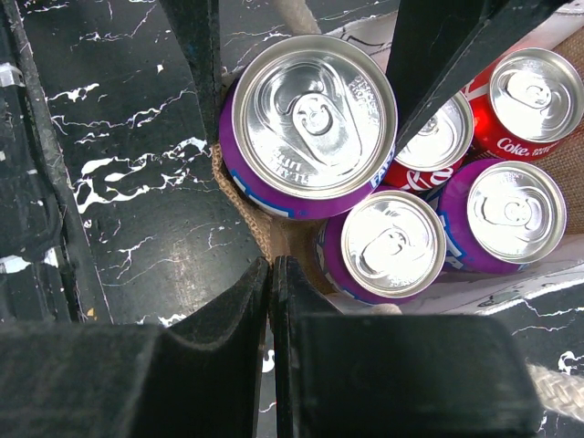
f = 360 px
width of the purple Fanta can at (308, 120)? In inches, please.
2.3 inches
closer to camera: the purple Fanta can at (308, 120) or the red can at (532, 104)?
the purple Fanta can
